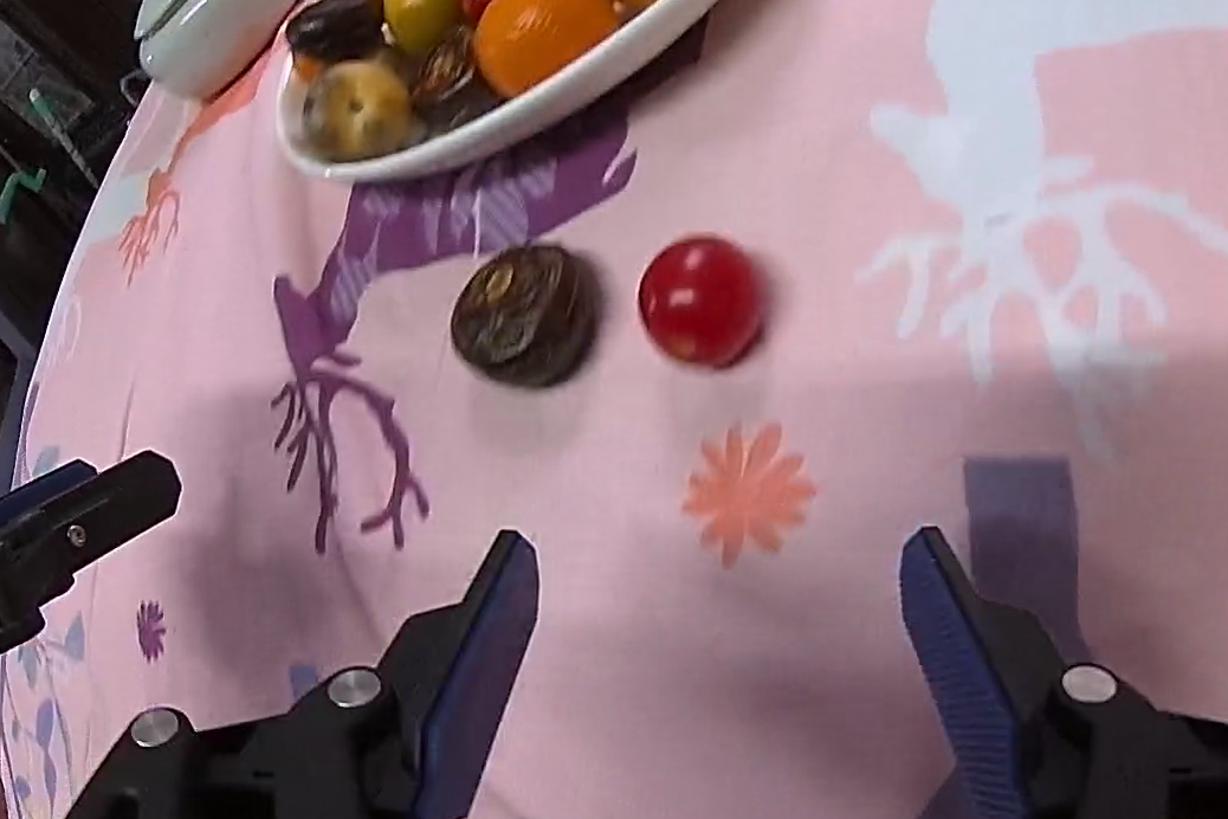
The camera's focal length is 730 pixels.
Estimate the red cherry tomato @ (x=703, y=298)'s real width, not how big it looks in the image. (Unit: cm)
2.9 centimetres.
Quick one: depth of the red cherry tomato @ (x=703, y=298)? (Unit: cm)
16.7 centimetres.
